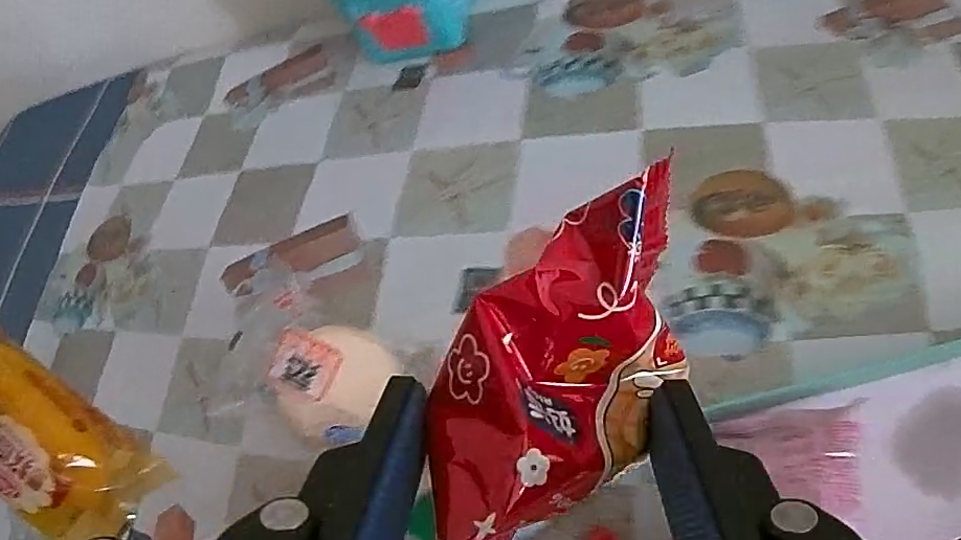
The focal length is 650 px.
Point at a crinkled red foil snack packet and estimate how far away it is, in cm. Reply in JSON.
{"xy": [557, 362], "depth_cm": 10.8}
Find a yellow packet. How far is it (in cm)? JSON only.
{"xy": [57, 462], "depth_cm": 16.7}
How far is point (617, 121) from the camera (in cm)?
35.1
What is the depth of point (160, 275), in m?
0.376
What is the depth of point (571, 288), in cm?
11.1
